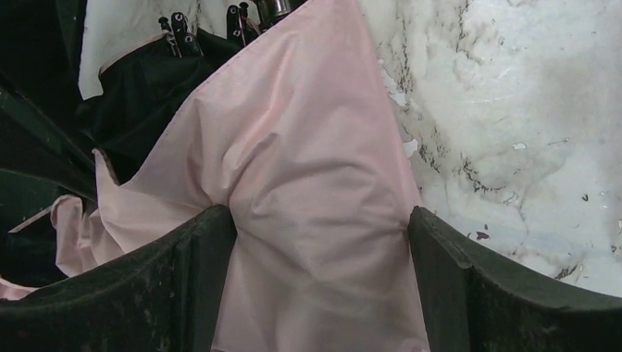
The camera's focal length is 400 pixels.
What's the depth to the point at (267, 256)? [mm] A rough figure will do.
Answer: 138
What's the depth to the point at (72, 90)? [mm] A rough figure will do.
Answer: 134
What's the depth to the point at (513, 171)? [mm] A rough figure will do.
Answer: 157
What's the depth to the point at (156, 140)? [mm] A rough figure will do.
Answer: 132
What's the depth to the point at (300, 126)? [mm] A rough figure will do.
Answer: 128
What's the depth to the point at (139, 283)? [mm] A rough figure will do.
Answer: 83
